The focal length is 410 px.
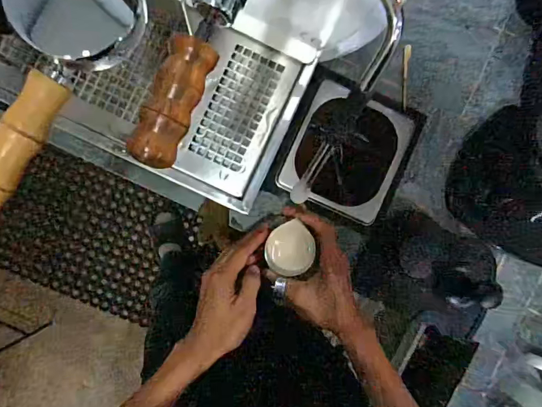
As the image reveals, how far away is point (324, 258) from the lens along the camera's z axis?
53.2 centimetres

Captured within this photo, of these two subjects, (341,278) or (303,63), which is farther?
(341,278)

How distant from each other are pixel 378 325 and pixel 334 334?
135 millimetres

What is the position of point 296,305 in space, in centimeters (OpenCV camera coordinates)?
(3.3, 13.3, 53.0)

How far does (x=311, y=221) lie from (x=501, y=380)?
0.406 metres

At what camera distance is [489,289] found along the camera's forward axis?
2.085 feet

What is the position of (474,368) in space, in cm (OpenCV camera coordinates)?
(31.6, 25.7, 63.7)

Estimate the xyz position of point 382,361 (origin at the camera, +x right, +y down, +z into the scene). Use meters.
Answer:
(0.142, 0.203, 0.523)

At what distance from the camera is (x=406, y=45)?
62.8 cm

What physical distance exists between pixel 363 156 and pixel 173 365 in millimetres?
394

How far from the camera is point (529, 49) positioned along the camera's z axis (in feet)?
2.060

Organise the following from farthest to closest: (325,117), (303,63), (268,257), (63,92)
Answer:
(325,117) → (268,257) → (303,63) → (63,92)

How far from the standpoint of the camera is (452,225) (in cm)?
64.3

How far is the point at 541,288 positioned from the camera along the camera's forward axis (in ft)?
2.068

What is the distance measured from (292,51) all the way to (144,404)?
1.410ft

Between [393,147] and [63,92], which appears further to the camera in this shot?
[393,147]

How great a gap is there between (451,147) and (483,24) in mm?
192

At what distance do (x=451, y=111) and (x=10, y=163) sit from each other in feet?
1.862

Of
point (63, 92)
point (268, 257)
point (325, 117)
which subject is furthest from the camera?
point (325, 117)

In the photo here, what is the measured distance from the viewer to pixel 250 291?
0.480 metres

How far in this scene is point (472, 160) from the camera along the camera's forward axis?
2.132ft

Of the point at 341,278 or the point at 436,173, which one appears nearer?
the point at 341,278

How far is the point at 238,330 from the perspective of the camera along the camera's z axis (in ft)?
1.535
